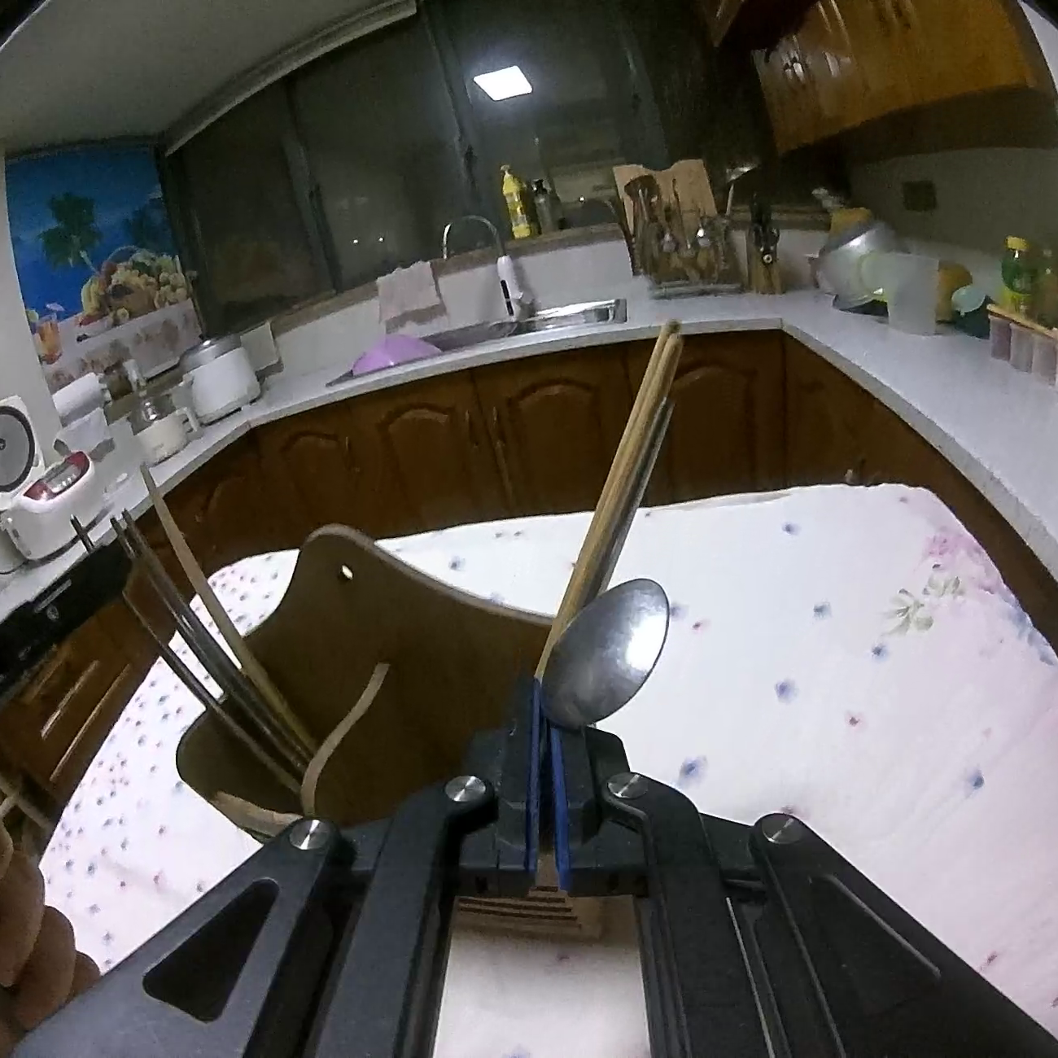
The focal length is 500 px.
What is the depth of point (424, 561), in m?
0.45
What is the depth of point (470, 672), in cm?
16.6
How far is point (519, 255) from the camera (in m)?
1.36
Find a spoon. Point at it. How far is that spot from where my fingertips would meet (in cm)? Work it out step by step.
Where the fingertips would meet: pixel (539, 698), depth ≈ 12.9 cm
Spoon: pixel (605, 655), depth ≈ 10.0 cm
Forward = object depth - fingertip depth = 10.0 - 12.9 = -2.9 cm
Right of the fingertips ≈ 1.3 cm
Down from the fingertips ≈ -1.7 cm
Straight-line distance = √(forward² + right² + down²) = √((-2.9)² + 1.3² + (-1.7)²) = 3.6 cm
